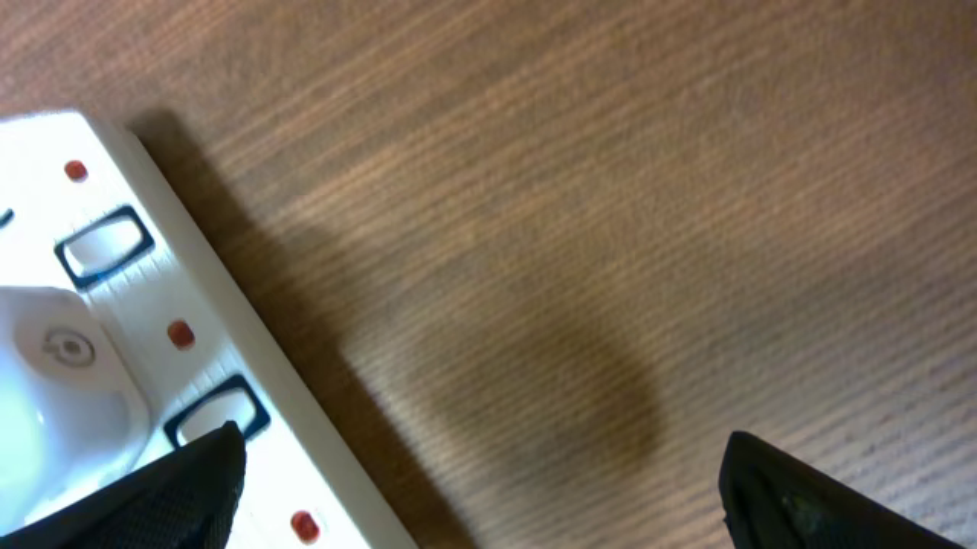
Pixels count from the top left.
The separation between the fingertips and the red light near x=77, y=173 measures 126 millimetres.
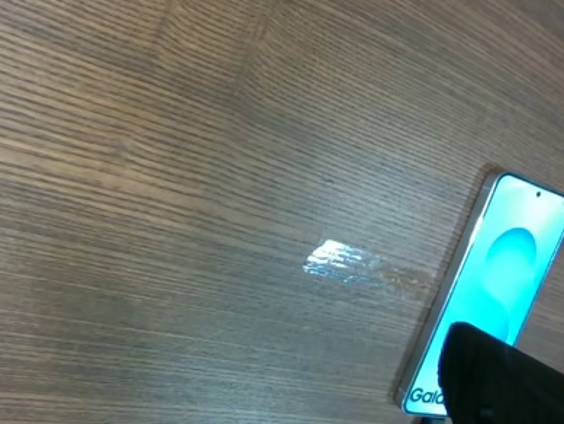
The separation between the fingertips and the phone near x=521, y=214 measures 233 millimetres.
